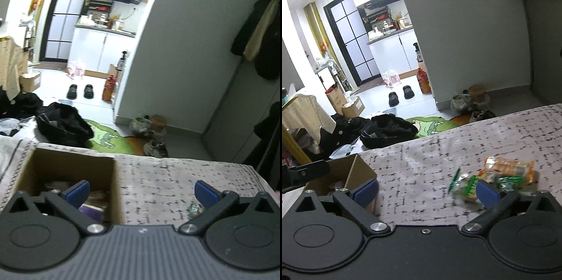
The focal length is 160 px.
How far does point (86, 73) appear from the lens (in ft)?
7.081

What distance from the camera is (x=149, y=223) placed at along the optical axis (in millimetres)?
289

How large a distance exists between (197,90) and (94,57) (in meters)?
1.591

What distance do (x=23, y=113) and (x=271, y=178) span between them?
153.8 centimetres

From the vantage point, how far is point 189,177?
419 millimetres

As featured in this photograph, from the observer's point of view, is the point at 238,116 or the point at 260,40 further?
the point at 238,116

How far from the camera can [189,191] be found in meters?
0.384

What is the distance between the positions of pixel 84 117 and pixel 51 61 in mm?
1914

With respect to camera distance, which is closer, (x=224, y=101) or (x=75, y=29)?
(x=224, y=101)

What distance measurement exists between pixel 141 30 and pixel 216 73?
739mm

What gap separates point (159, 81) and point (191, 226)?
128.0cm

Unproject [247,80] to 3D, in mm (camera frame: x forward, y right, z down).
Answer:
(1079, 917, -513)

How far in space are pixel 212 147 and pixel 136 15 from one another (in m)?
2.374

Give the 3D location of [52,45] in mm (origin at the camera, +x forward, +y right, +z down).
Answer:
(2186, -1557, -1687)

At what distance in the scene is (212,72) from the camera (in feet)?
3.981

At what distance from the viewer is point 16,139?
33.3 centimetres

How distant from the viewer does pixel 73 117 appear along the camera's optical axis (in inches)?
38.97

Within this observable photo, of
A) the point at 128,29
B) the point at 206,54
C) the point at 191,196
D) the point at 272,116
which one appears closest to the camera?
the point at 191,196

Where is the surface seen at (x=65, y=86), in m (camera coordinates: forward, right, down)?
(1.731, -0.910, -0.661)

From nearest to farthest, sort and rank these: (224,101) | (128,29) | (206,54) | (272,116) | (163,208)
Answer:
(163,208)
(272,116)
(206,54)
(224,101)
(128,29)

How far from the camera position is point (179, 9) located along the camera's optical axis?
85.8 centimetres

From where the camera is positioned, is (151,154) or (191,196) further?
(151,154)

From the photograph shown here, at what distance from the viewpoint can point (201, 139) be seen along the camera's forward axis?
1.605m
